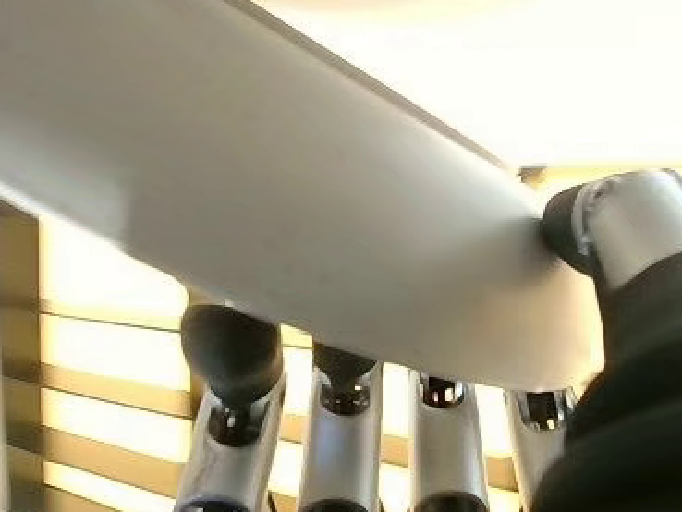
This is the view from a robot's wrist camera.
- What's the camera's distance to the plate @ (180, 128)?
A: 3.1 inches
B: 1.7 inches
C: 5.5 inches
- A
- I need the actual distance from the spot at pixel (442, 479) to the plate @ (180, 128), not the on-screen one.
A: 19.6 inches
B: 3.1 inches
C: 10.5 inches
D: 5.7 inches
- B
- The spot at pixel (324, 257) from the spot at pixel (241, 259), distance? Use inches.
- 0.5 inches.
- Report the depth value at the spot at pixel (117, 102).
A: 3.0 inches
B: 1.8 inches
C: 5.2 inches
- A
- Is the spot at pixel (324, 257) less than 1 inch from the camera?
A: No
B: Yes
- A
